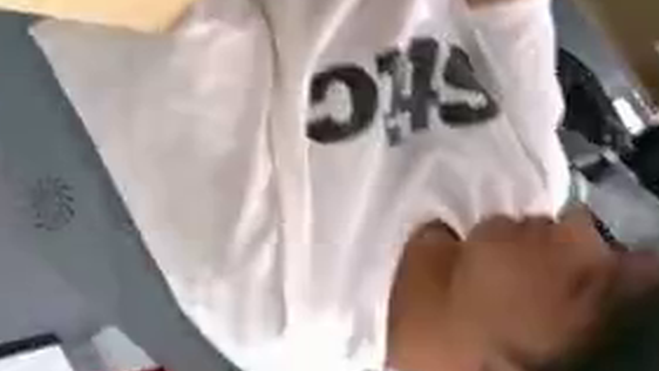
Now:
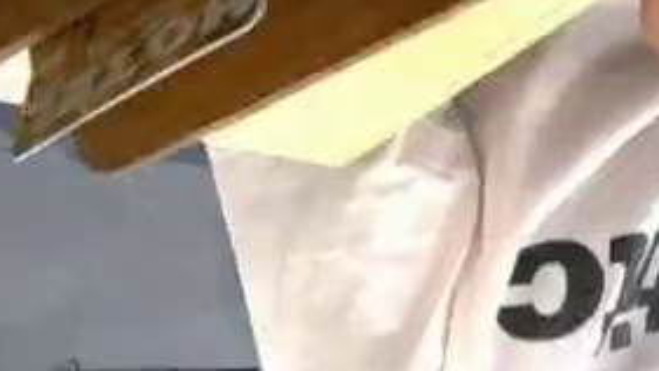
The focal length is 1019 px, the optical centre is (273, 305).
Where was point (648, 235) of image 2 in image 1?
[401, 53]
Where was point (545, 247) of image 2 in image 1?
[328, 72]
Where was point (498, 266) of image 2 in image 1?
[297, 93]
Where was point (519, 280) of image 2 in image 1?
[316, 100]
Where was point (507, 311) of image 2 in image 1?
[312, 126]
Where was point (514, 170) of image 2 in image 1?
[292, 16]
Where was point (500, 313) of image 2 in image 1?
[307, 128]
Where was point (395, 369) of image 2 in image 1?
[241, 180]
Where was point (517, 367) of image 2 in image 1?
[327, 166]
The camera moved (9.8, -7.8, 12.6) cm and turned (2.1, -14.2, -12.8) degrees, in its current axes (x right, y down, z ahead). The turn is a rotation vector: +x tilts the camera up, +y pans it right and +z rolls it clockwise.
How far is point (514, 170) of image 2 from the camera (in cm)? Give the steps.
Same point in image 1: (292, 16)
Lens distortion: small
Without the rotation = (292, 16) rotated by (-2.1, 14.2, 12.8) degrees = (611, 85)
Shift in x = 611 - 514 = 97 px
Pixels from centre = 611 - 273 = 338 px
Depth = (focal length · move right - pixels from centre · move ahead) / shift = (1019 · 9.8 - 338 · 12.6) / 97 = (9986.2 - 4258.8) / 97 = 5727.4 / 97 = 59.0 cm
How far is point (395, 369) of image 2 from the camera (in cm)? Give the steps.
Same point in image 1: (241, 180)
Lens distortion: small
Without the rotation = (241, 180) rotated by (-2.1, 14.2, 12.8) degrees = (520, 239)
Shift in y = 239 - 369 = -130 px
Pixels from centre = 239 - 305 = -66 px
Depth = (focal length · move down - pixels from centre · move ahead) / shift = (1019 · (-7.8) - (-66) · 12.6) / (-130) = (-7948.2 - (-831.6)) / (-130) = -7116.6 / (-130) = 54.7 cm
